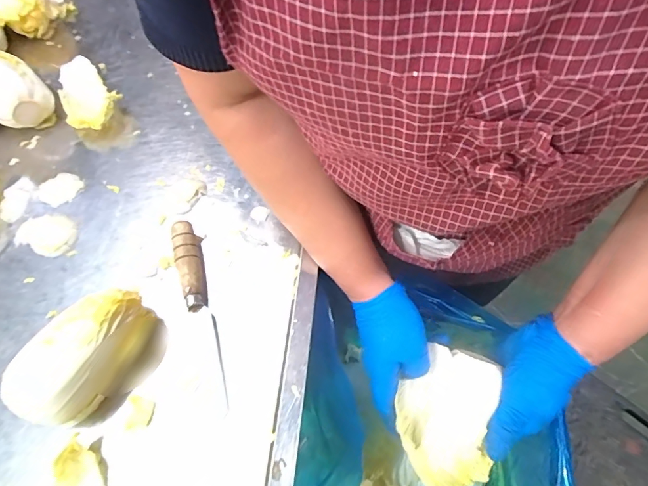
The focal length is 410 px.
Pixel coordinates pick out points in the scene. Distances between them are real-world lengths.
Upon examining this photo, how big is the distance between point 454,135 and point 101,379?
13.71 inches

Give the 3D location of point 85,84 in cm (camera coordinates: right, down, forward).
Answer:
(-33.1, -22.0, 55.1)

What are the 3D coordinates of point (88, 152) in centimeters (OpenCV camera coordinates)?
(-30.2, -11.7, 51.1)

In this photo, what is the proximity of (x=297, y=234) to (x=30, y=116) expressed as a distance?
1.290ft

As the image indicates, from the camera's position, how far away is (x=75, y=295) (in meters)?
0.41

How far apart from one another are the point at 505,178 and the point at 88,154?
19.77 inches

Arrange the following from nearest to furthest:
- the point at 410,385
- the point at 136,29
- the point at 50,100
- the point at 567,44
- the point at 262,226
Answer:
1. the point at 567,44
2. the point at 410,385
3. the point at 262,226
4. the point at 50,100
5. the point at 136,29

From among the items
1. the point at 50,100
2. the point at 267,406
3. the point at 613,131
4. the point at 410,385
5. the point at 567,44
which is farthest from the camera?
the point at 50,100

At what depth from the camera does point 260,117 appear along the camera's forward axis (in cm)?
32.7

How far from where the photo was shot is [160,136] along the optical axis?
0.52 meters

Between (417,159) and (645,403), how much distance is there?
1176 millimetres

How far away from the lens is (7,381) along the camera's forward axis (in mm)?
323

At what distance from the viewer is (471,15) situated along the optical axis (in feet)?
0.52

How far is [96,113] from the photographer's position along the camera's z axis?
517 mm

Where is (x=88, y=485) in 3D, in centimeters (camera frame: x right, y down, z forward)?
(-19.6, 20.1, 33.0)

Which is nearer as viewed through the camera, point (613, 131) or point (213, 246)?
point (613, 131)

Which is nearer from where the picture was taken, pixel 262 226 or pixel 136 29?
pixel 262 226

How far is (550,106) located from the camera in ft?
0.59

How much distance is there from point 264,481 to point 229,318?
0.479 ft

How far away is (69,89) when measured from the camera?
0.54 m

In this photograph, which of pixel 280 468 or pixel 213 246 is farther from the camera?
pixel 213 246

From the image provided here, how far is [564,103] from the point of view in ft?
0.59

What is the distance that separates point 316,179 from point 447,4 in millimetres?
209
